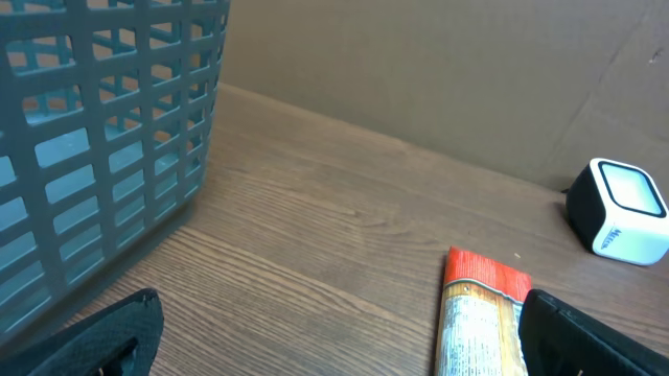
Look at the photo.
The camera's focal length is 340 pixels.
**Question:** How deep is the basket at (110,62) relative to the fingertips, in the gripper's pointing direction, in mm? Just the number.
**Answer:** 112

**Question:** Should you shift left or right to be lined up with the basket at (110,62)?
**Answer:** left

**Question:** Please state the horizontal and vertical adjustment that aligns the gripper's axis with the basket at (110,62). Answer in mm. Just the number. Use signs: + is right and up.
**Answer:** (-115, 55)

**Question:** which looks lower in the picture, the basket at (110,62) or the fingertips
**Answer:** the fingertips

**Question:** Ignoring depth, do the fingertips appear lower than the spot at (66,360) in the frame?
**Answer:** no

